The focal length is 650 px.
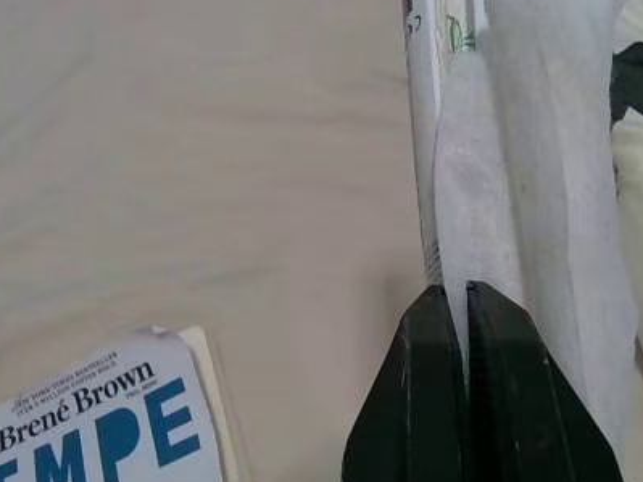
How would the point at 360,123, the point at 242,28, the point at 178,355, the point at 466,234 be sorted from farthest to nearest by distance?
1. the point at 242,28
2. the point at 360,123
3. the point at 178,355
4. the point at 466,234

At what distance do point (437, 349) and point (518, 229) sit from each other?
4.4 cm

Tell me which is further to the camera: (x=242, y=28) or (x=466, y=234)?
(x=242, y=28)

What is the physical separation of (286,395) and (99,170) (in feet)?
0.755

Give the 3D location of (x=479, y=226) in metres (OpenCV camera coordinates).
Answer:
(0.029, -0.003, 0.116)

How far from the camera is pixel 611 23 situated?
0.489 feet

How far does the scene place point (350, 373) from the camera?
374 mm

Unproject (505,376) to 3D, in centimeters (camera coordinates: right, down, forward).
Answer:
(2.3, 1.7, 7.8)

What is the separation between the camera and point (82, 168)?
0.497m

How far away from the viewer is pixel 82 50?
0.569 metres

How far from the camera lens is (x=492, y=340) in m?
0.085

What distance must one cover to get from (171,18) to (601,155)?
1.666ft

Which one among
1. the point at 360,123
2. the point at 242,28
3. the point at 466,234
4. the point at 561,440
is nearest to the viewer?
the point at 561,440

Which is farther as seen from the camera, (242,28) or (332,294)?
(242,28)

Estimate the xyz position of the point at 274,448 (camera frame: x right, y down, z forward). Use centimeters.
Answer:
(-2.4, 11.2, 35.9)

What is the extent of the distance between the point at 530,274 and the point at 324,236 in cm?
31.1

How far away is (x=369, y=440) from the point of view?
0.243ft

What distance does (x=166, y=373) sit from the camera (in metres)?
0.366

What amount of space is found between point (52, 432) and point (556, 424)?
1.194 ft

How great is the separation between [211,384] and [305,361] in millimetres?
53

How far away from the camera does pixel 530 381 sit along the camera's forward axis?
7.7 centimetres

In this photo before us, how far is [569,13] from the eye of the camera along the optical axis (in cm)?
14.3
